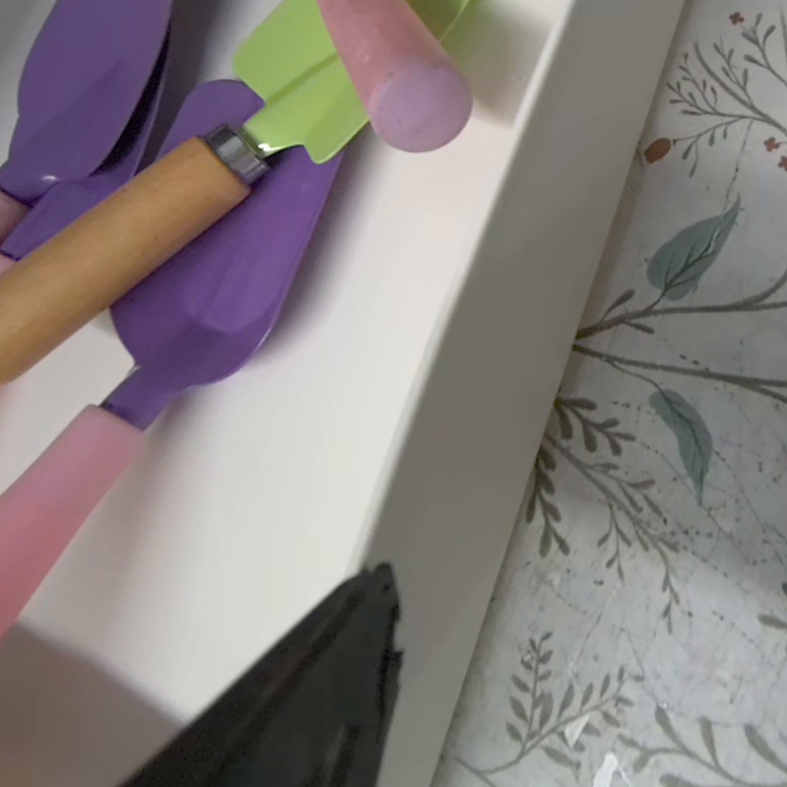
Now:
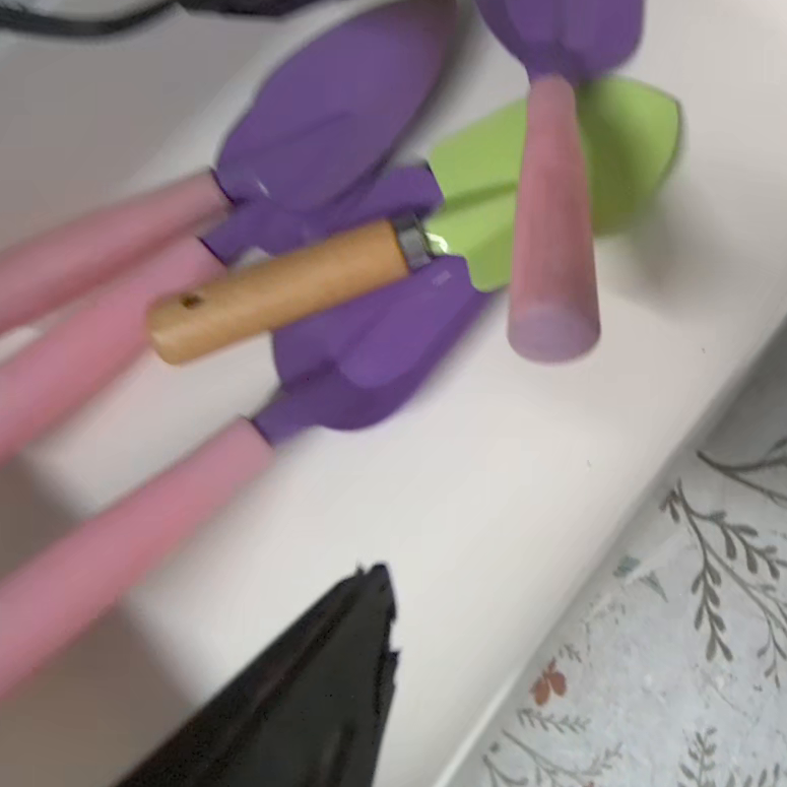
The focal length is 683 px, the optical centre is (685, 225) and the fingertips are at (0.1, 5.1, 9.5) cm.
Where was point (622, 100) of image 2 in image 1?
out of view
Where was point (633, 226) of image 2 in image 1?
[461, 58]
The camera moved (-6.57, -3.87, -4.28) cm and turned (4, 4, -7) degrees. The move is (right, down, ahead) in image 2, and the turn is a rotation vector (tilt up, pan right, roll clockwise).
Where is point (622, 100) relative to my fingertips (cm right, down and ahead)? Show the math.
In image 1: out of view, so can't triangulate
Depth ≈ 27.1 cm
Right of the camera ≈ -2.5 cm
Down from the camera ≈ -4.6 cm
Offset = (right, down, depth) − fingertips = (-2.5, -4.6, 27.1) − (0.1, 5.1, 9.5) = (-2.6, -9.7, 17.6) cm
Between the fingers? no
